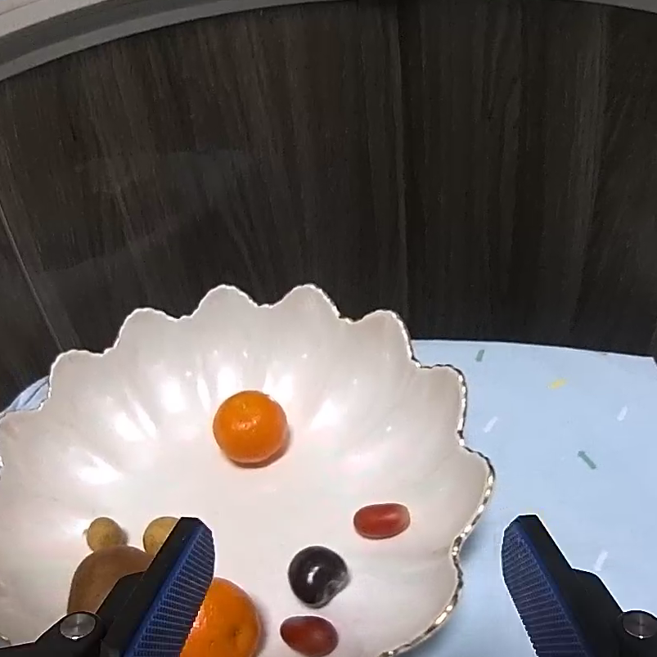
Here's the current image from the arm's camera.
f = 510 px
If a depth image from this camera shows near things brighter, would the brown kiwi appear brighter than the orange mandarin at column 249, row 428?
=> yes
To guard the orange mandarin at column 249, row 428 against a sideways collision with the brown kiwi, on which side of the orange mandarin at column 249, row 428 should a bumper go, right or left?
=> left
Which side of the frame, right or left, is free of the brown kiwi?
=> right
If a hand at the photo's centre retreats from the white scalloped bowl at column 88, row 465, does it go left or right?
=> right
